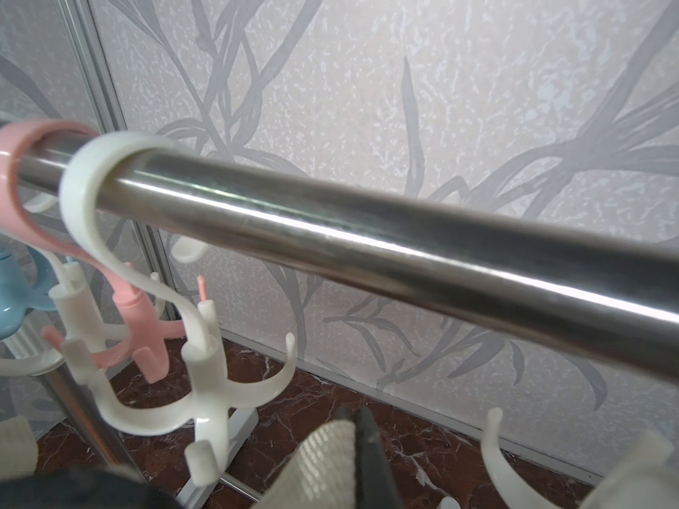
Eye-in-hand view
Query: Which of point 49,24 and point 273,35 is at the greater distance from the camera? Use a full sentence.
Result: Measured from the camera, the farther of point 49,24 and point 273,35 is point 49,24.
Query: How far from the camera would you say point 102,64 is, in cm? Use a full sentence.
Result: In this image, the depth of point 102,64 is roughly 54.1 cm.
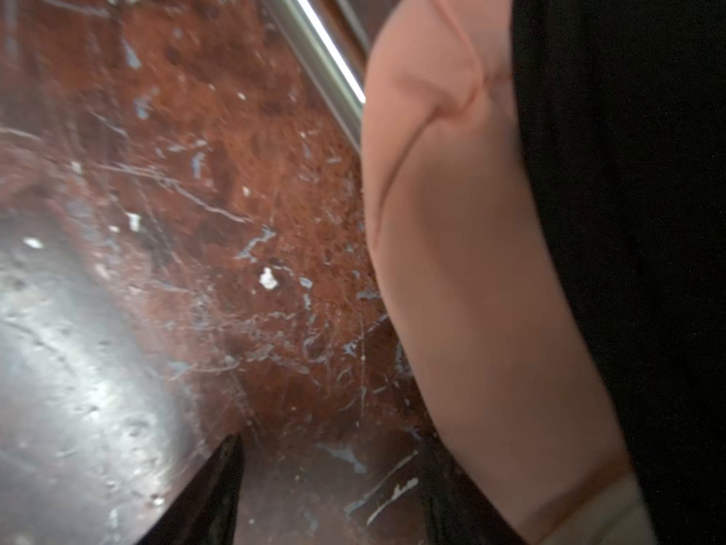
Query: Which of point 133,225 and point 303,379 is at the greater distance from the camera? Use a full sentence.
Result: Measured from the camera, the farther of point 133,225 and point 303,379 is point 303,379.
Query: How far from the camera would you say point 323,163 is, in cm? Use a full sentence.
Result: In this image, the depth of point 323,163 is roughly 10.3 cm.
